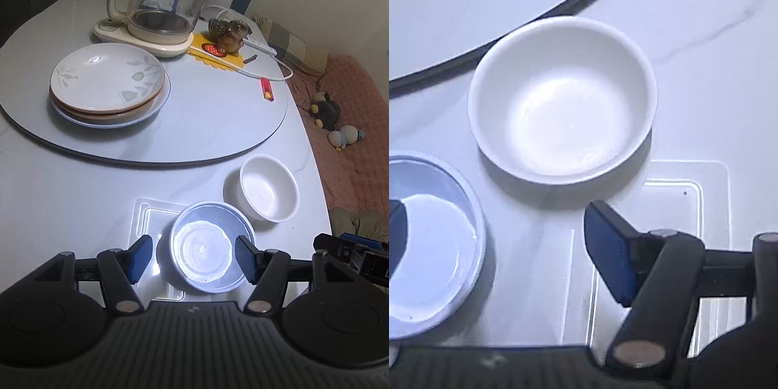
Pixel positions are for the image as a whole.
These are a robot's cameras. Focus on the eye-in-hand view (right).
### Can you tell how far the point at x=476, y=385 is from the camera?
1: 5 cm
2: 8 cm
1

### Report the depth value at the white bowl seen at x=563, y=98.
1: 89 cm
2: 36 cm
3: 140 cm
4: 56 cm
2

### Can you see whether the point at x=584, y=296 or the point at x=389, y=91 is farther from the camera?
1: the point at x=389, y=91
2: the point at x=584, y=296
1

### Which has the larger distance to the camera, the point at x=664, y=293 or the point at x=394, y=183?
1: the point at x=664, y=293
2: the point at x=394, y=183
2

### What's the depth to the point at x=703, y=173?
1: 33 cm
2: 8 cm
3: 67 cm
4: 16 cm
1

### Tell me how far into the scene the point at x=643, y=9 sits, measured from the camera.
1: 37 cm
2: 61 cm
1

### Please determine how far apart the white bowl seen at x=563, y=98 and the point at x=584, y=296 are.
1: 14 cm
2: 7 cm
1

